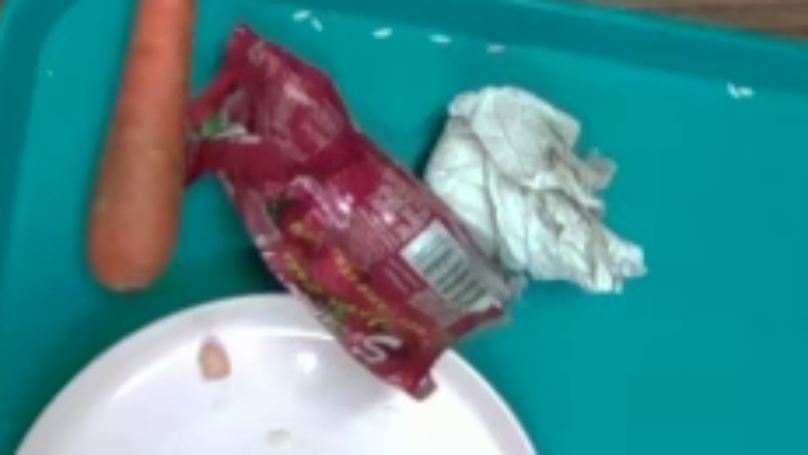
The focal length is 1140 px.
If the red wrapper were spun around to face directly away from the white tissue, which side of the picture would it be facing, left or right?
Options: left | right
left
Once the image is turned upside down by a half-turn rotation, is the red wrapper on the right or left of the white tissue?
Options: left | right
right
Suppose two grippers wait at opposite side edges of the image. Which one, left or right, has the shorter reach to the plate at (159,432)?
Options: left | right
left
